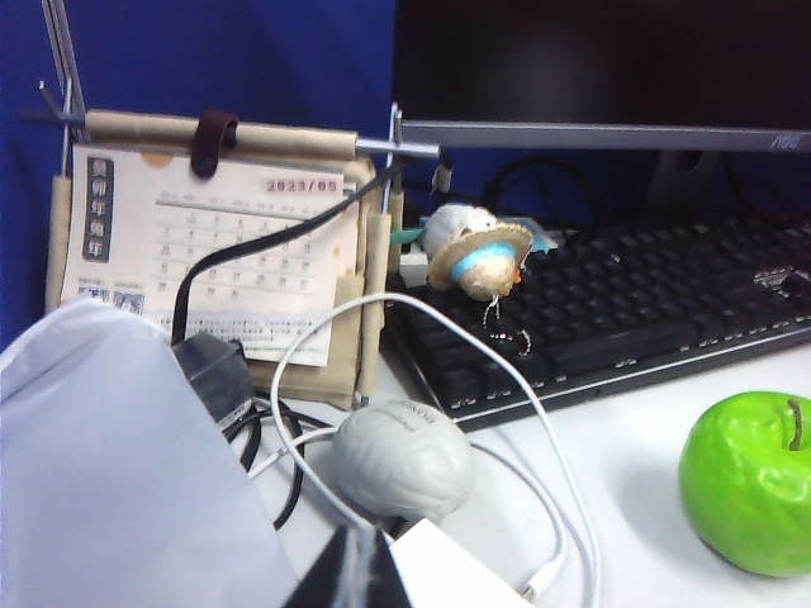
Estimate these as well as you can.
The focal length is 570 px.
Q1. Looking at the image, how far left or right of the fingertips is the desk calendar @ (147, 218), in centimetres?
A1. 15.1 centimetres to the left

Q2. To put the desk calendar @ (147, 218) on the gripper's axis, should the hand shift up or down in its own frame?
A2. Down

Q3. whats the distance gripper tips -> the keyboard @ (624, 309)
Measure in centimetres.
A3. 35.0 centimetres

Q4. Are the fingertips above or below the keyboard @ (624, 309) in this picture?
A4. Below

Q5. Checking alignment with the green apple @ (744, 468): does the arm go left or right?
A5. Right

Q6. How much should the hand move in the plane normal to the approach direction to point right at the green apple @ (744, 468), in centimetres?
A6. 15.0 centimetres to the right / 10.3 centimetres down

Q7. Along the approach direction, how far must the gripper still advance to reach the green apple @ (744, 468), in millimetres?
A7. 121 millimetres

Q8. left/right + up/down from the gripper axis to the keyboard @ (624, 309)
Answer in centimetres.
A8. 15.3 centimetres to the right / 12.0 centimetres down

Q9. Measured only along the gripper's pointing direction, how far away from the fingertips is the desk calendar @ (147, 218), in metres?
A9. 0.255 metres

